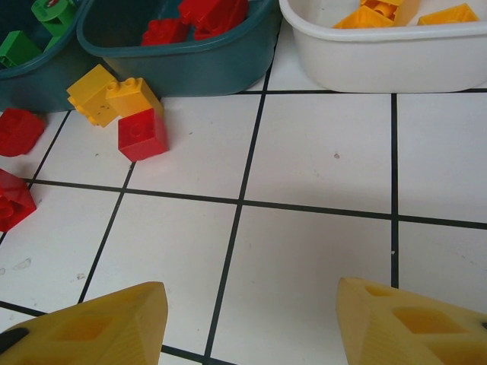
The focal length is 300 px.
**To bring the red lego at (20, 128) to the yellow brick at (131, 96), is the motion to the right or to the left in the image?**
Right.

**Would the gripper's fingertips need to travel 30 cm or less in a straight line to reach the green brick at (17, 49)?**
No.

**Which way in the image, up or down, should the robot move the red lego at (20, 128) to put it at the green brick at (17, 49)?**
Up.

